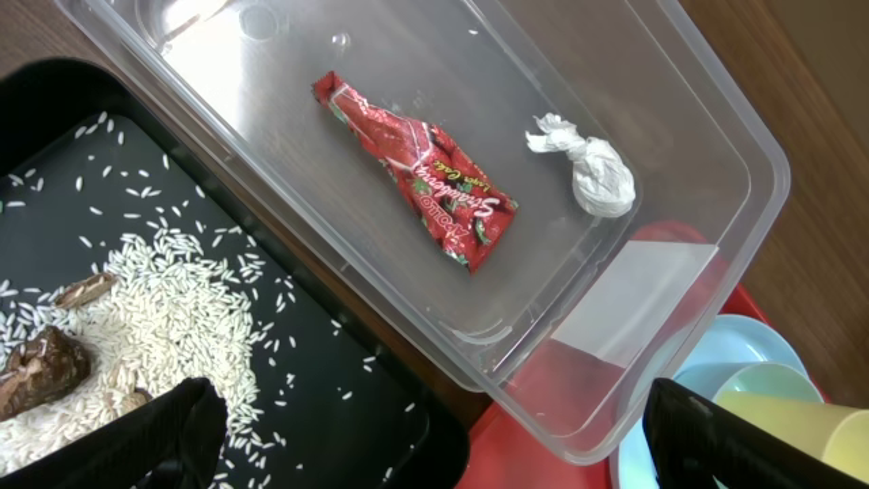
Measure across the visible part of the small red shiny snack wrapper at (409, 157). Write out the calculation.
Real size: about 13.4 cm
Edge pixels: (326, 76), (496, 242)
Size in pixels = sqrt((496 - 326)^2 + (242 - 76)^2) = 238 px
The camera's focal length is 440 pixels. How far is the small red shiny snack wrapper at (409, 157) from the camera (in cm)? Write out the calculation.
Depth = focal length * real size / size in pixels = 440 * 13.4 / 238 = 24.8 cm
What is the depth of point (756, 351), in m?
0.334
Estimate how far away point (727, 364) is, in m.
0.291
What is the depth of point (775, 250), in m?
0.356
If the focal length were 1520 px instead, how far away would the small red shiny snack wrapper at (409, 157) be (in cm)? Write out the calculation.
Depth = focal length * real size / size in pixels = 1520 * 13.4 / 238 = 85.6 cm
